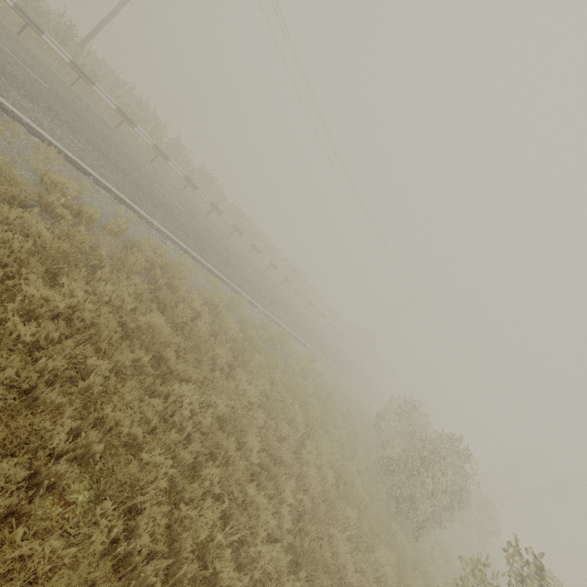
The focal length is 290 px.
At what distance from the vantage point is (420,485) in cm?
1067

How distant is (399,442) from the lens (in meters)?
11.6

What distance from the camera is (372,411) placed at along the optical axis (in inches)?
821

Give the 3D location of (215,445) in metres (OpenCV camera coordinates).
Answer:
(-1.39, 2.69, 5.21)

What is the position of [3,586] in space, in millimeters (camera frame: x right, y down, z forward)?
(-2177, 2198, 2201)

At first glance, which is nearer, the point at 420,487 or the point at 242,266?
the point at 420,487

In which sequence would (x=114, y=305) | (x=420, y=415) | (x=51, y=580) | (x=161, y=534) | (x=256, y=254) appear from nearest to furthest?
(x=51, y=580), (x=161, y=534), (x=114, y=305), (x=420, y=415), (x=256, y=254)

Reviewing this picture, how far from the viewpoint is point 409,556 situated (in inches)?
320

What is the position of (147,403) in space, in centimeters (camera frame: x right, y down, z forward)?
(-229, 172, 460)

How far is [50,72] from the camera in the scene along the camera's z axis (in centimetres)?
1115

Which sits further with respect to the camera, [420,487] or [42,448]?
[420,487]

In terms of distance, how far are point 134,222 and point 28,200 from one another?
11.9 feet

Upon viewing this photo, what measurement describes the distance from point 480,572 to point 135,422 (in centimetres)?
765

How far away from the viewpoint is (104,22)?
52.9ft

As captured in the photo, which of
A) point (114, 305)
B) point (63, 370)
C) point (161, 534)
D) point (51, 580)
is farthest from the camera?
point (114, 305)

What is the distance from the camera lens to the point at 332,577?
223 inches

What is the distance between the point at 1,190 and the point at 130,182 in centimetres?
596

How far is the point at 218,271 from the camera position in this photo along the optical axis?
12.1m

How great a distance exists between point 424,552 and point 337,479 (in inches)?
163

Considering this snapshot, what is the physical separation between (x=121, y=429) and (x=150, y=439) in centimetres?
57

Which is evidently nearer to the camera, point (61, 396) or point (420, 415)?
point (61, 396)
